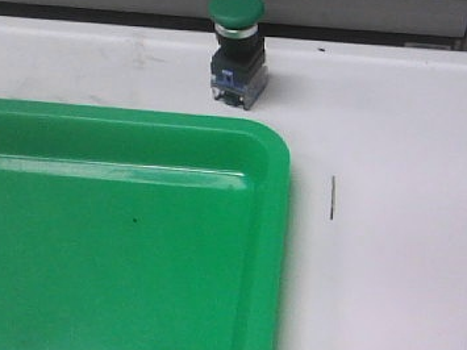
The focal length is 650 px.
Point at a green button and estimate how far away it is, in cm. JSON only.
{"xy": [236, 8], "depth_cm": 42.5}
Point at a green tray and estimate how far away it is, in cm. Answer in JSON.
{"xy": [83, 241], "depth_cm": 39.2}
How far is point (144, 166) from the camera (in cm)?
43.1
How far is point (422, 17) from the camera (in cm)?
51.7
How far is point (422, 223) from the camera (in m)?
0.422
